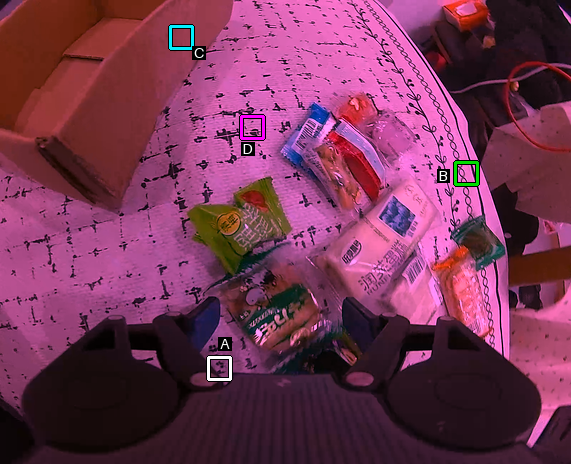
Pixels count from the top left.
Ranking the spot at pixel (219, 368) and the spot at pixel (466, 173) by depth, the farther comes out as the spot at pixel (466, 173).
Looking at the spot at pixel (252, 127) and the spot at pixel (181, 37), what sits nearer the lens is the spot at pixel (181, 37).
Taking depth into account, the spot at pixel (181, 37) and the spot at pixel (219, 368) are 207 mm apart.
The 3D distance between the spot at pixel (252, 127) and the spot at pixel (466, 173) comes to 240 mm.
